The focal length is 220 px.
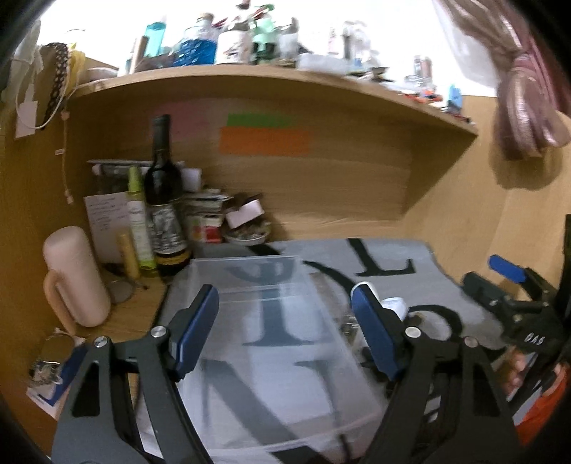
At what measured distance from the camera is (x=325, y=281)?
0.409 meters

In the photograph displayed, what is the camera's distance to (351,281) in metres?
0.411

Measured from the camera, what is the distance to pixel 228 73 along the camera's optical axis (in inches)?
8.45

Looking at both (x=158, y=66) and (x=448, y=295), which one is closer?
(x=158, y=66)

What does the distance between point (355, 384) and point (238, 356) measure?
152 mm

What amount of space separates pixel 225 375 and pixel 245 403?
45mm

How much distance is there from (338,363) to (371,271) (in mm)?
277

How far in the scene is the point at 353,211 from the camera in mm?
587

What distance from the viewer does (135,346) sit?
2.37 inches

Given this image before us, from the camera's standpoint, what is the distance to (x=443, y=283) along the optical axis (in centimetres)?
40.0

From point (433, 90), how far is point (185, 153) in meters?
0.618

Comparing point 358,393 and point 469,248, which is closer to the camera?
point 358,393

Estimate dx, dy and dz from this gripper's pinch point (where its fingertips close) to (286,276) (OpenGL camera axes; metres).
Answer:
(0.000, -0.040, -0.222)

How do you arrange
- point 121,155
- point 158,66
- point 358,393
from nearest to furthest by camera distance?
point 358,393 < point 158,66 < point 121,155

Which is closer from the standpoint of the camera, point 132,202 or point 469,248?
point 132,202

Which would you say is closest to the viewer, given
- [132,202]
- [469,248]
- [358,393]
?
[358,393]

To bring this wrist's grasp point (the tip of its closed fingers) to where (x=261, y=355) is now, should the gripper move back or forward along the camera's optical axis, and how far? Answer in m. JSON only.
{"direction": "forward", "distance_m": 0.121}

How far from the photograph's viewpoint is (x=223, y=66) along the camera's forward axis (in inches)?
8.21

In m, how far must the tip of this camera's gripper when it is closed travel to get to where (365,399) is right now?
0.141

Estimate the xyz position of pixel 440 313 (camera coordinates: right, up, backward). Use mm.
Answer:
(296, -158, -322)

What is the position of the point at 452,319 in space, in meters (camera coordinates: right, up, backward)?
(0.317, -0.169, -0.302)

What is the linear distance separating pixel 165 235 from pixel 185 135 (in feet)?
0.827

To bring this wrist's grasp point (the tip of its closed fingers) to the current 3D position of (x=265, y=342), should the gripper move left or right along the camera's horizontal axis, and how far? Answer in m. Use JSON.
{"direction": "left", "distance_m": 0.027}

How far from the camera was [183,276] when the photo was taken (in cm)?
35.0

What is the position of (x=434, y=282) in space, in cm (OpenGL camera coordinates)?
(33.9, -11.8, -40.9)

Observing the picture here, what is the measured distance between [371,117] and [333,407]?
591 millimetres

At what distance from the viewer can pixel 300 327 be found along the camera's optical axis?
30.3 cm
